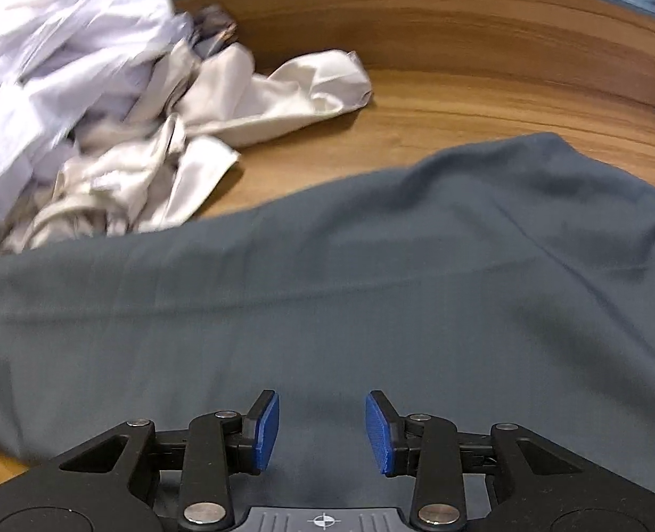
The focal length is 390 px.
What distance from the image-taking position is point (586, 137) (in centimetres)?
34.3

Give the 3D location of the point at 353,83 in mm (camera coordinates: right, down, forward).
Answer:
(27, -188, 381)

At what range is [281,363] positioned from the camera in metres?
0.244

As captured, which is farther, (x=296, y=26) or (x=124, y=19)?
(x=296, y=26)

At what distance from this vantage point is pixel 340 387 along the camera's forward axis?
0.234 m

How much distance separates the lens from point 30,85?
30.7 centimetres

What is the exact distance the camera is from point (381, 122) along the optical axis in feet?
1.260

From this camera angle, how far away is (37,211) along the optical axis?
0.342m

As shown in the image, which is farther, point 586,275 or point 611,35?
point 611,35

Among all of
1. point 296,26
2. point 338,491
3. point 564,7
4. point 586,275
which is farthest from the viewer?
point 296,26

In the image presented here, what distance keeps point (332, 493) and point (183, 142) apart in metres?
0.338

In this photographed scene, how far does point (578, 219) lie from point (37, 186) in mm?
503

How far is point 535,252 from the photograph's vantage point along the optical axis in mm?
261

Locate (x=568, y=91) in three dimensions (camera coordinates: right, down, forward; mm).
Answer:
(290, -217, 388)

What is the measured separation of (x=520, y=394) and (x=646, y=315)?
12.4 centimetres

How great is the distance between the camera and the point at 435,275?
0.264 meters

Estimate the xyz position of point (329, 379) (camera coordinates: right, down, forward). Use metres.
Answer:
(0.002, 0.069, 0.237)

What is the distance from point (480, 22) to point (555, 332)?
35.2 cm

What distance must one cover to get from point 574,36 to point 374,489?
494 mm

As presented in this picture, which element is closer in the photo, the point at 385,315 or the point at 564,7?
the point at 385,315

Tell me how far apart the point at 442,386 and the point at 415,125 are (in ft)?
0.849

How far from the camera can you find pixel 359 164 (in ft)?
1.162

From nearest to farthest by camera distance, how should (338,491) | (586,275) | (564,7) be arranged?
(338,491) → (586,275) → (564,7)
